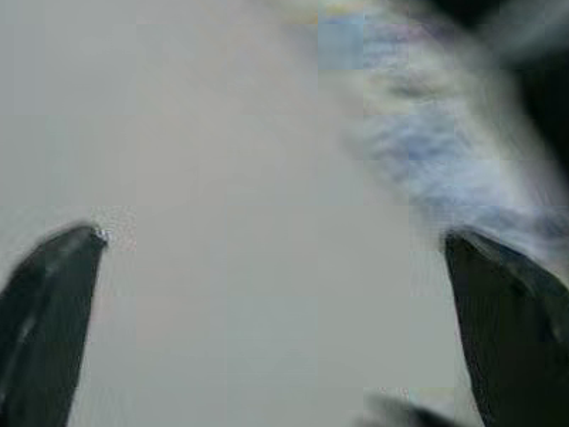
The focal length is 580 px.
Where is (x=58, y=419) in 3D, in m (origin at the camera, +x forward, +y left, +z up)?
(0.082, 0.033, -0.030)

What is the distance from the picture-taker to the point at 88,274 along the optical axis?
10.0 cm

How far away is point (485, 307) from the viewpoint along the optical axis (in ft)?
0.320

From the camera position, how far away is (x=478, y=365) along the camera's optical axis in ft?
0.326

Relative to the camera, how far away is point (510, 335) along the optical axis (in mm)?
89

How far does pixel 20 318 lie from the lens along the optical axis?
7.3 centimetres

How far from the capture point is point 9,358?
0.222 ft

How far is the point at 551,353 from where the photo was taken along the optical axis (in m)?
0.078

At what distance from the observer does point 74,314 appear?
0.296 feet

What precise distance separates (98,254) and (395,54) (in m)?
0.786

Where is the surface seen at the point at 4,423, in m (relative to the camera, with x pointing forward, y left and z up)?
(0.065, 0.032, -0.024)

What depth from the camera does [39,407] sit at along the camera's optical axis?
7.4 centimetres

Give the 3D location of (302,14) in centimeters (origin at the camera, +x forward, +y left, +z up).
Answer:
(78.9, -2.4, 27.5)
